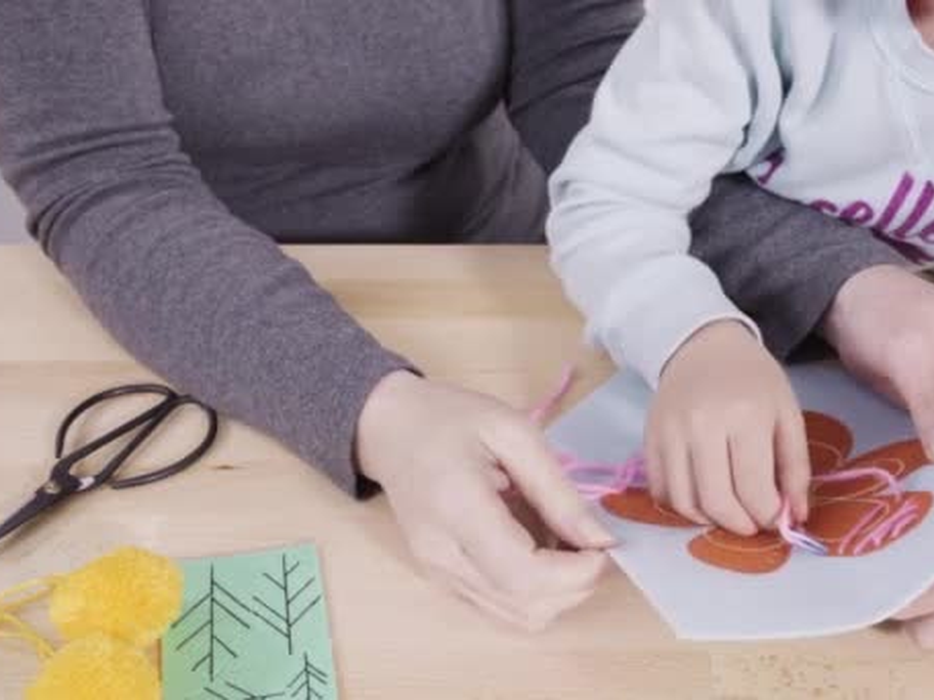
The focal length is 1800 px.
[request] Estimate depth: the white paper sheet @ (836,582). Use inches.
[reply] 33.0in
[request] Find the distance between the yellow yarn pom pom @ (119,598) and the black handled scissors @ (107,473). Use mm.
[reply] 117mm
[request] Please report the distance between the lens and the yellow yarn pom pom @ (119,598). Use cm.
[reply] 81.0cm
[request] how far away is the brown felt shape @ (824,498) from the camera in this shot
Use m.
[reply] 0.904m
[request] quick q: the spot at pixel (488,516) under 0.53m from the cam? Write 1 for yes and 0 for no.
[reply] 0
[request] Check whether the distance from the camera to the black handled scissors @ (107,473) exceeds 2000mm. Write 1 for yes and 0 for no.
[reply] 0
